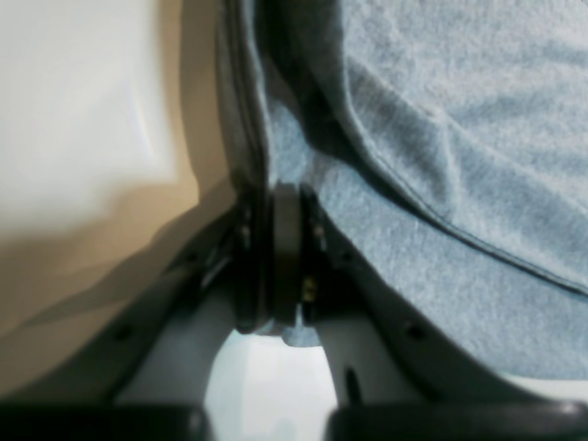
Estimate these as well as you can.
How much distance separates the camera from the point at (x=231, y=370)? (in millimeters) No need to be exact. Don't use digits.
One hundred fifteen millimetres
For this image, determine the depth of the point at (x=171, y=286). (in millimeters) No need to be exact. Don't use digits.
Seventy-one millimetres
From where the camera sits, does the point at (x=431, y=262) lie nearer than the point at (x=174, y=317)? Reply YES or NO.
NO
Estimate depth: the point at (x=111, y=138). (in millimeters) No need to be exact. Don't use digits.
One hundred two millimetres
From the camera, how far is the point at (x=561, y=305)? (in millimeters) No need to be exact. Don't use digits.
One hundred eighty millimetres
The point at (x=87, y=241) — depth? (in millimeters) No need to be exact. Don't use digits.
Ninety-nine millimetres
